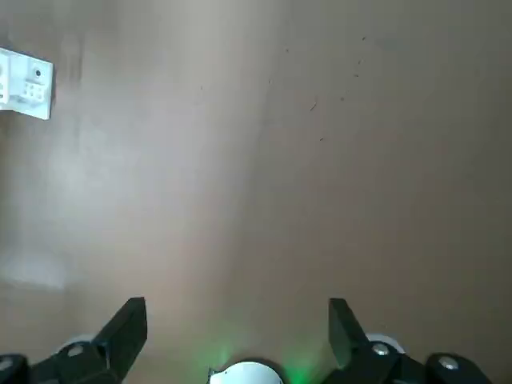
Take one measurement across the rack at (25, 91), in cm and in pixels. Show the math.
True size: about 10.0 cm
Edges: (22, 113), (28, 55)
Apparent size = sqrt((28 - 22)^2 + (113 - 55)^2) = 58 px
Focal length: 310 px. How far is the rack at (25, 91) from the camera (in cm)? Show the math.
Depth = focal length * true size / apparent size = 310 * 10.0 / 58 = 53.4 cm
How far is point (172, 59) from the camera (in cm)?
51.6
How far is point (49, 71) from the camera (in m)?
0.530
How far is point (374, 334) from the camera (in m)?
0.644
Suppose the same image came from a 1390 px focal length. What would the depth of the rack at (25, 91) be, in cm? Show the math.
Depth = focal length * true size / apparent size = 1390 * 10.0 / 58 = 239.7 cm
